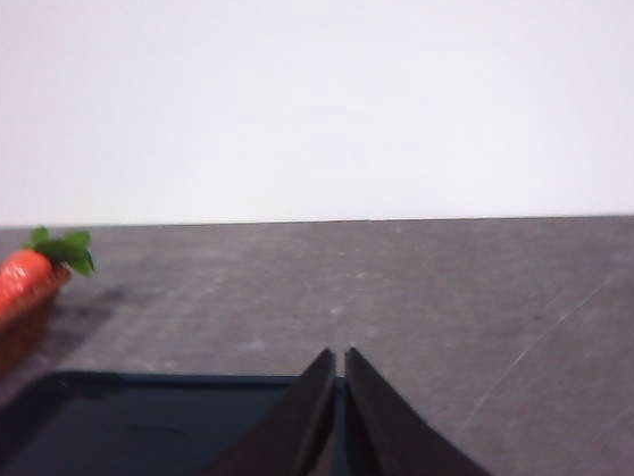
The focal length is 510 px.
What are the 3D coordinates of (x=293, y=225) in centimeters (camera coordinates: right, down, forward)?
(-3.5, -1.9, 76.8)

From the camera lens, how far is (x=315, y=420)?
0.279ft

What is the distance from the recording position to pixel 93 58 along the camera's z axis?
0.726 metres

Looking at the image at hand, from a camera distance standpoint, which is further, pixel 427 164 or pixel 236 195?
pixel 236 195

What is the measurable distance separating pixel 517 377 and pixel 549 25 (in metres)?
0.454

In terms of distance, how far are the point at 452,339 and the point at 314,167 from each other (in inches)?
14.60

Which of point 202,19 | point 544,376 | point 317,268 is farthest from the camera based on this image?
point 202,19

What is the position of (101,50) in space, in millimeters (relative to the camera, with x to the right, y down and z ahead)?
(-295, -257, 720)

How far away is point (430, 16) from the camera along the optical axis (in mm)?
634

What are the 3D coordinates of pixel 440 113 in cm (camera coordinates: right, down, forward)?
(16.4, -16.6, 67.6)

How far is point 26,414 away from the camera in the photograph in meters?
0.393

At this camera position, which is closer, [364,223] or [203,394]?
[203,394]

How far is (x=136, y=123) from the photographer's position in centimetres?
75.5

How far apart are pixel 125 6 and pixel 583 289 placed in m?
0.656

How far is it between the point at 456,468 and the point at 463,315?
0.425 metres

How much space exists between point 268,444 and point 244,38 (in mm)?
676

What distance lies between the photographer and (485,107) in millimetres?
665

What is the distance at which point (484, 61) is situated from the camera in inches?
25.38

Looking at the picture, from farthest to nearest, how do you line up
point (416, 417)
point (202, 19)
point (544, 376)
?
point (202, 19), point (544, 376), point (416, 417)

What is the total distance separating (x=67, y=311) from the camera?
0.559 m

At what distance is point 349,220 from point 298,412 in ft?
2.219

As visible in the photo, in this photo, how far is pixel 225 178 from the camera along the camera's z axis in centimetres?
76.7

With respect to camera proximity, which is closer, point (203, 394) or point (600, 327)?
point (203, 394)
